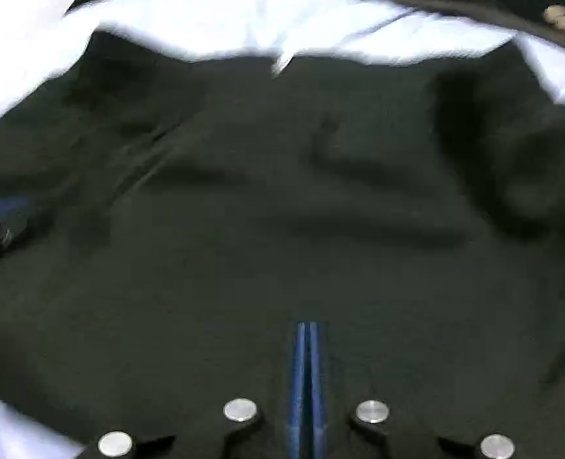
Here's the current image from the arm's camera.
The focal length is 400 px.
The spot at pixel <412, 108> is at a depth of 0.23 meters.
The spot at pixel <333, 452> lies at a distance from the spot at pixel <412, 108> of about 0.21 meters.
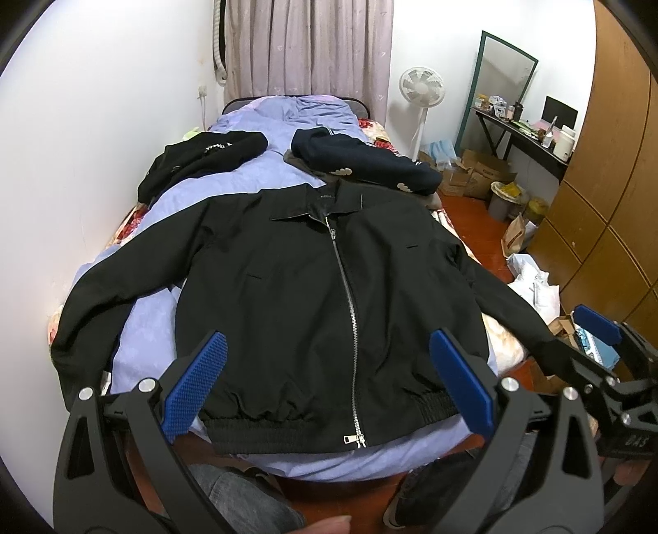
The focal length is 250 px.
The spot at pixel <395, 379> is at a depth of 0.33 meters.
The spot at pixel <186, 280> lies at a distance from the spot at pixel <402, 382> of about 0.38 meters.
